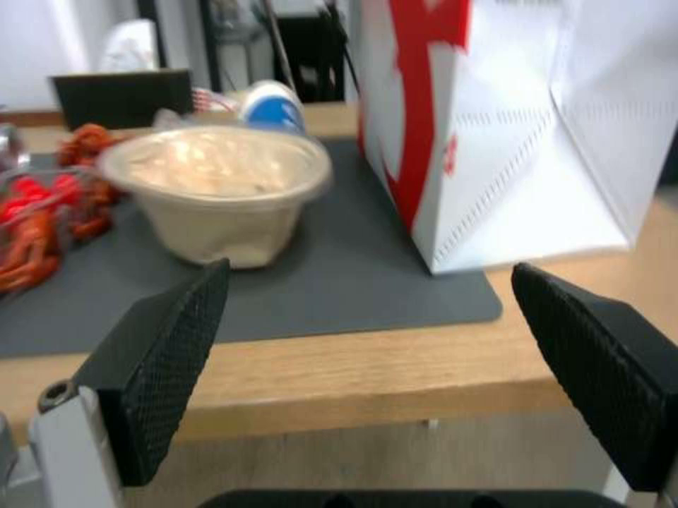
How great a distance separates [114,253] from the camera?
329mm

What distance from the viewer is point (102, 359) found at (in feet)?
0.242

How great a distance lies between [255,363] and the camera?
0.728 feet

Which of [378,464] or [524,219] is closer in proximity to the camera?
[524,219]

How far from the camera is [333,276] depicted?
291mm

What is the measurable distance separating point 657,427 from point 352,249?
0.856 ft

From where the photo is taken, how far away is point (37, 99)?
0.711 meters

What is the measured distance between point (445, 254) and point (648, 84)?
0.580 ft

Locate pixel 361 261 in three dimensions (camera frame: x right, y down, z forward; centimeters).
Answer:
(2.0, 0.4, 30.7)

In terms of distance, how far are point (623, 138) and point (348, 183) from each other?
0.897 ft

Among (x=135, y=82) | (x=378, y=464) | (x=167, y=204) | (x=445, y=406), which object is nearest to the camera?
(x=445, y=406)

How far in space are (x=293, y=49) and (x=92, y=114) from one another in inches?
83.62

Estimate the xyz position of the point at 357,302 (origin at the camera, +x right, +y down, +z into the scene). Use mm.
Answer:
(15, 27, 264)

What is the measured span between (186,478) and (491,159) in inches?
43.08

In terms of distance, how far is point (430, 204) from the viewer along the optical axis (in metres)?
0.273

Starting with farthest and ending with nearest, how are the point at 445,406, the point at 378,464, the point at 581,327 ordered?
the point at 378,464 → the point at 445,406 → the point at 581,327

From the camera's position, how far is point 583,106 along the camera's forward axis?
256mm

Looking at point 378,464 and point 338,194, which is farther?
point 378,464

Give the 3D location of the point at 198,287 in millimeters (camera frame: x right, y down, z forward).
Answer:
(-40, 7, 99)

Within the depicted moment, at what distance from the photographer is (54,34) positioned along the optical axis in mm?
671

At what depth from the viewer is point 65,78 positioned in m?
0.637

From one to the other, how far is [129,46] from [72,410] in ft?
2.597
